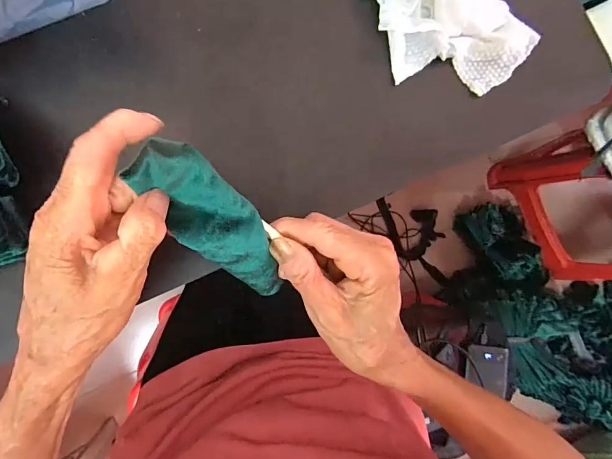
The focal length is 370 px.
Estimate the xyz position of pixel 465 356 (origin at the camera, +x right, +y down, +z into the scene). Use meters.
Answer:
(0.269, 0.214, 0.700)

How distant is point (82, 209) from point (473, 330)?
0.698 meters

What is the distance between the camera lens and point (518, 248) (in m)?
0.954

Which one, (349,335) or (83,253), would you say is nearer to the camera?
(83,253)

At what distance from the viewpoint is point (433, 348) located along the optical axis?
69.3 cm

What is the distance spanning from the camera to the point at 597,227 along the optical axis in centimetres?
116.2

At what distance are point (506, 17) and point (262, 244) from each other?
0.257m

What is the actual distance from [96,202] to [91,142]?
0.097 feet

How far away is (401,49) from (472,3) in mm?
60

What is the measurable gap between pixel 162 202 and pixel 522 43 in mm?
291

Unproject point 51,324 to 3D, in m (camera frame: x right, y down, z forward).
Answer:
(-0.122, 0.045, 0.171)

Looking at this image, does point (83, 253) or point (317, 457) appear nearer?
point (83, 253)

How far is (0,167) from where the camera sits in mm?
224

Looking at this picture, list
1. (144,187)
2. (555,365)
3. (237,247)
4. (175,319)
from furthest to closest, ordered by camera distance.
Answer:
(555,365), (175,319), (237,247), (144,187)

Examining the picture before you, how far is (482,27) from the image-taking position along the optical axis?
0.282m

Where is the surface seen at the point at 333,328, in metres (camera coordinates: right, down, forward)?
(0.015, 0.059, 0.237)

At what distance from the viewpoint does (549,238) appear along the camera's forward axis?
101.5cm

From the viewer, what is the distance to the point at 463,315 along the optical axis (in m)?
0.718

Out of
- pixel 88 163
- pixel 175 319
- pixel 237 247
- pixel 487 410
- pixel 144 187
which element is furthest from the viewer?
pixel 175 319

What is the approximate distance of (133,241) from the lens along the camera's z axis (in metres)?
0.176

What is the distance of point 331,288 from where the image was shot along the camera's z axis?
0.785ft

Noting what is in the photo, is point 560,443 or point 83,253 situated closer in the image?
point 83,253

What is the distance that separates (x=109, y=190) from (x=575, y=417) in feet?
3.835
